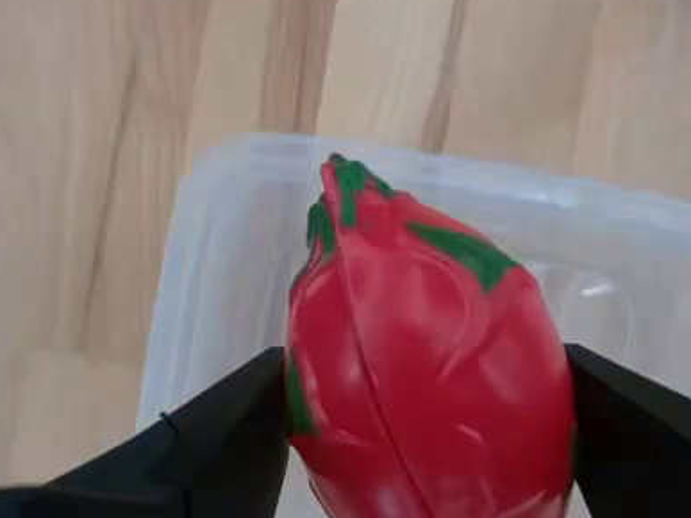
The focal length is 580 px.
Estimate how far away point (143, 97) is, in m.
0.213
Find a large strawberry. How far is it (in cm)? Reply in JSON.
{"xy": [429, 374], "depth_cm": 7.8}
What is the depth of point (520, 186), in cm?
15.5
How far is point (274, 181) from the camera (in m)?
0.161
